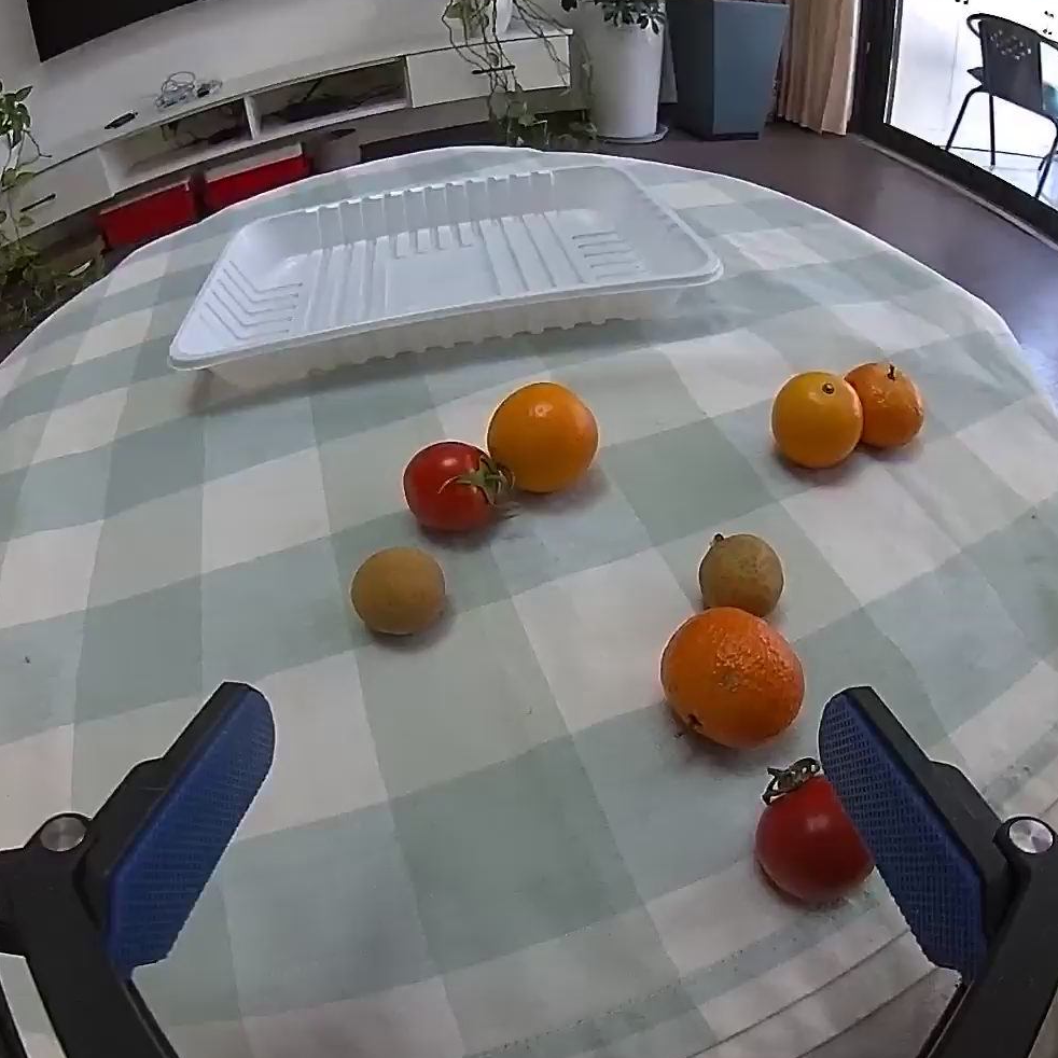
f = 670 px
<question>Is the small brownish-yellow fruit @ (401,583) down or up from the white tray @ (551,247), going by the image?</question>
<answer>down</answer>
<question>Thinking about the white tray @ (551,247), would the small brownish-yellow fruit @ (401,583) need to go farther away from the camera or closer to the camera to end up in the same spot?</question>
<answer>farther</answer>
<question>Is the small brownish-yellow fruit @ (401,583) narrow enough for fingers limited to a 2.7 in opening? (yes/no)</question>
<answer>Yes</answer>
